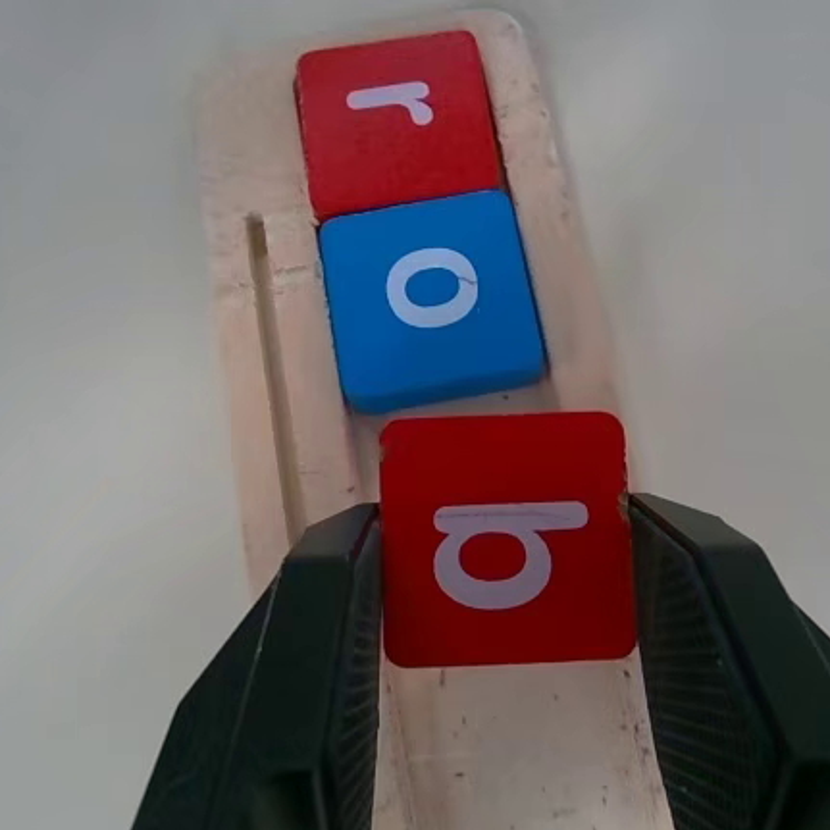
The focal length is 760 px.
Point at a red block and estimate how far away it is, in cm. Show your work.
Pixel: (501, 509)
Edge pixels: (501, 417), (510, 663)
Size in the image = √((510 − 501)² + (663 − 417)²) = 246 px
Real size ≈ 3.2 cm
Distance = focal length × real size / size in the image = 760 × 3.2 / 246 = 9.9 cm
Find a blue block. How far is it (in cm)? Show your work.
Pixel: (432, 309)
Edge pixels: (331, 320), (528, 283)
Size in the image = √((528 − 331)² + (320 − 283)²) = 200 px
Real size ≈ 3.2 cm
Distance = focal length × real size / size in the image = 760 × 3.2 / 200 = 12.2 cm
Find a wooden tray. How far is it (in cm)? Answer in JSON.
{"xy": [522, 809], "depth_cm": 10.8}
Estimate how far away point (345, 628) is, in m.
0.069
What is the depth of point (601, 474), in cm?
9.8
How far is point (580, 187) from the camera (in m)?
0.129
